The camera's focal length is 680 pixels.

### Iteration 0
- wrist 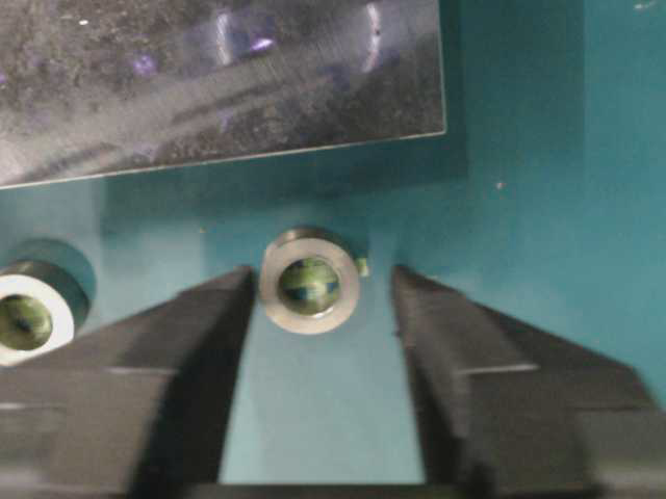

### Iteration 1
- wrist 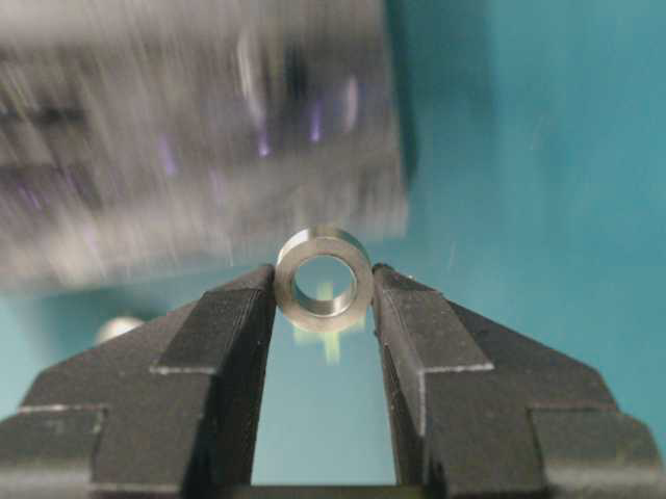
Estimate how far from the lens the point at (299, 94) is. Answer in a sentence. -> It's about 0.208m away.
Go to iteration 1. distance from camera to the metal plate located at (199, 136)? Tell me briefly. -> 0.210m from the camera.
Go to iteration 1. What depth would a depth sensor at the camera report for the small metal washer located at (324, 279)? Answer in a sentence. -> I'd estimate 0.249m.
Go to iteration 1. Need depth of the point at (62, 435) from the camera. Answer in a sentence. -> It's about 0.078m away.
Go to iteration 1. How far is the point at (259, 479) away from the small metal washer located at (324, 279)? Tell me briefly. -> Close to 0.087m.
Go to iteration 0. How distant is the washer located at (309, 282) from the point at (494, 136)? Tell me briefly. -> roughly 0.058m
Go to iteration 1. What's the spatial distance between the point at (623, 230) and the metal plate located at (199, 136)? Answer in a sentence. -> They're about 0.156m apart.
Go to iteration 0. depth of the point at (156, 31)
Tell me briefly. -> About 0.129m.
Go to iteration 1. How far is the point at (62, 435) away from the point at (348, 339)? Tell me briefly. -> Roughly 0.182m.
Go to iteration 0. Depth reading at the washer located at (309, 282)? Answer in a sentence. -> The washer located at (309, 282) sits about 0.174m away.
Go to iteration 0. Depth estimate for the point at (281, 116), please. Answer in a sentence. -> It's about 0.136m away.
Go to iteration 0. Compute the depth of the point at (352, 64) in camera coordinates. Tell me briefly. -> About 0.133m from the camera.
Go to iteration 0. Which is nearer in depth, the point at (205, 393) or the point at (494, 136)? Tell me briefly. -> Going with the point at (205, 393).
